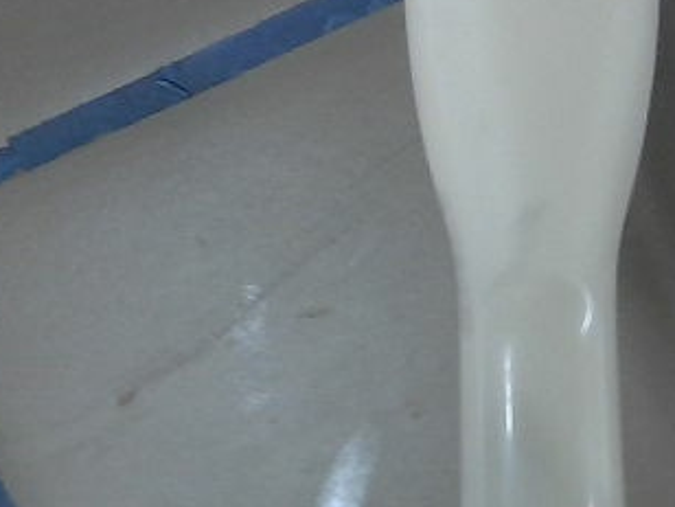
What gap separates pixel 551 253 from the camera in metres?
0.137

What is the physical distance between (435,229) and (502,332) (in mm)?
153

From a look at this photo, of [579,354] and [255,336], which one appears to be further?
[255,336]

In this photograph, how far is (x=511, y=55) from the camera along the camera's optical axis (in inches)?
5.40

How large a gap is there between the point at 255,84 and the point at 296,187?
31 mm

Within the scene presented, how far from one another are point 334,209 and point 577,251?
0.523 feet

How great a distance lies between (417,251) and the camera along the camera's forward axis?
0.292 meters

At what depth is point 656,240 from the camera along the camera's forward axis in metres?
0.284

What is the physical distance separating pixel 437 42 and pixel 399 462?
187 millimetres

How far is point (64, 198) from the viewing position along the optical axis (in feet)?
0.979

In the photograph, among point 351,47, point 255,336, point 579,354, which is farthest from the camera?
point 255,336

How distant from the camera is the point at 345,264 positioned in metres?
0.295

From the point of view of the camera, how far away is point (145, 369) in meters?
0.307

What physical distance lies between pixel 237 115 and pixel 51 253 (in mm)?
67

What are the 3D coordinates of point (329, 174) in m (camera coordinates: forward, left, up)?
(0.290, 0.002, 0.022)

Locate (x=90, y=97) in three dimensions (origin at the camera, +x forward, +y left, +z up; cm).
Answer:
(29.1, 6.7, 4.3)

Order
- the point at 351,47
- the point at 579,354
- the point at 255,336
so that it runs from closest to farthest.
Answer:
the point at 579,354
the point at 351,47
the point at 255,336

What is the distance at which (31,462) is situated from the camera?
31.6cm

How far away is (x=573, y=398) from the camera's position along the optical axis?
0.134 metres

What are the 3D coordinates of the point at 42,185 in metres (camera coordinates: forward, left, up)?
(0.298, 0.082, 0.019)

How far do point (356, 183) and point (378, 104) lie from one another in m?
0.023

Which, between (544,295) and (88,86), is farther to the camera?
(88,86)

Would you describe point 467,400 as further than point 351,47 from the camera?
No
